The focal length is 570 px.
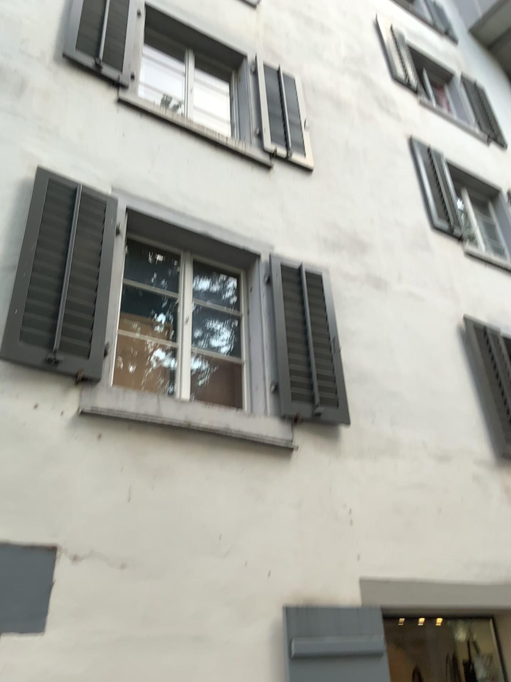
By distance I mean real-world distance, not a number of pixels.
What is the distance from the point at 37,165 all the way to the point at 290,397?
2259 millimetres

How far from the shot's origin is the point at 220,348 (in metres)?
4.13

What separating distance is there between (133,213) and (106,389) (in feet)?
4.66

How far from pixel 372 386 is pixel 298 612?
6.15 ft

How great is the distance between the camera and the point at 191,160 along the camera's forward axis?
460cm

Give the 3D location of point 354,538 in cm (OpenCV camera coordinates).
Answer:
(62, 127, 364)

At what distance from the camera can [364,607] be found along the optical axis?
11.1 ft

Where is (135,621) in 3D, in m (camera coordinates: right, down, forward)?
(-0.59, 1.36, 2.76)

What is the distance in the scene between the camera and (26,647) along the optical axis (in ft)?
8.22

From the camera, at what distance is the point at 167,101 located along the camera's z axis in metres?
4.75

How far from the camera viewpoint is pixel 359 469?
3967 mm

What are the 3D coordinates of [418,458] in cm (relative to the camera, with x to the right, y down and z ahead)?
(123, 90, 432)

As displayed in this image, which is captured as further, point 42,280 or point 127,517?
point 42,280

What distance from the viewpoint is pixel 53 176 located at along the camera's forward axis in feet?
12.1

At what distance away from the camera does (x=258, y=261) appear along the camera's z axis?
4422 mm

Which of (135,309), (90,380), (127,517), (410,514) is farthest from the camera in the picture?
(135,309)

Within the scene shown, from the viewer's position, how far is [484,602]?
3943mm

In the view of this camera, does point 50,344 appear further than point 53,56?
No

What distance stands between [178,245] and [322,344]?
1299 mm

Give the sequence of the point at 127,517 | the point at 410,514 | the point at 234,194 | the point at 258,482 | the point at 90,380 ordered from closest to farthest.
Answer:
the point at 127,517 → the point at 90,380 → the point at 258,482 → the point at 410,514 → the point at 234,194

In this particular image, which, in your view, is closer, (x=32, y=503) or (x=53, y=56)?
(x=32, y=503)

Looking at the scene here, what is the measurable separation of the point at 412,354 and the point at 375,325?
43 centimetres

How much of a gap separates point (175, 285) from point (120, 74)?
1.72 m
